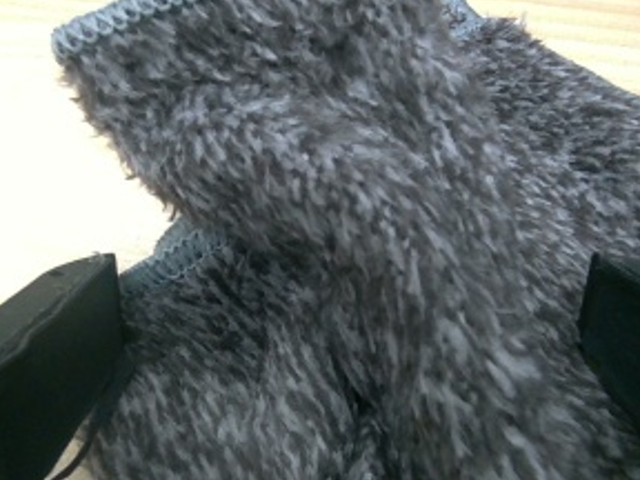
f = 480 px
In this picture, how far from the camera is the spot at (56, 385), in centimeters? Answer: 6.5
At what distance from the camera does the cloth near (370, 172) appear, in centimeters? Answer: 6.4
Is the spot at (434, 87) or the spot at (27, 34) the nearer one? Answer: spot at (434, 87)
From this vantage point, how far off is the spot at (525, 5), in centimeters? Answer: 16.1
